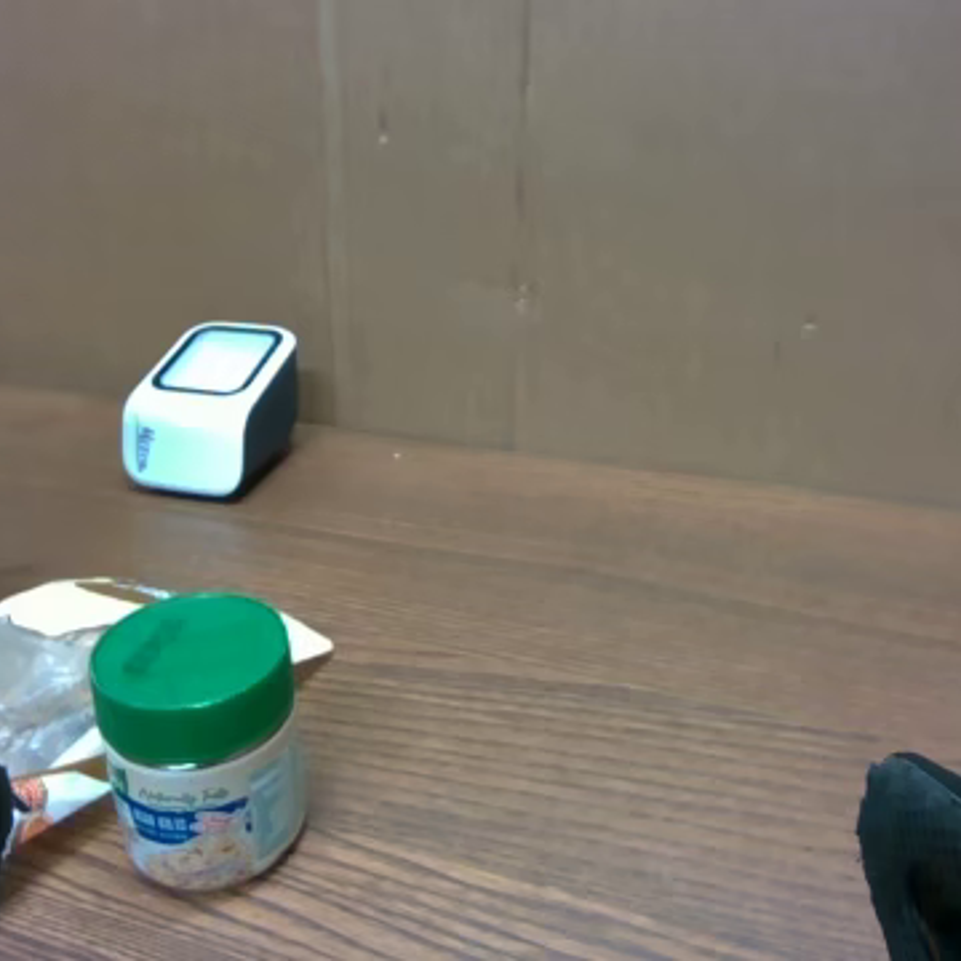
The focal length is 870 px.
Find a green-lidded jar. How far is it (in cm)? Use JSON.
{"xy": [196, 692], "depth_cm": 27.2}
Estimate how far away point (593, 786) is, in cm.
35.0
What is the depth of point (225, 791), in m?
0.280
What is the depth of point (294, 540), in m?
0.531
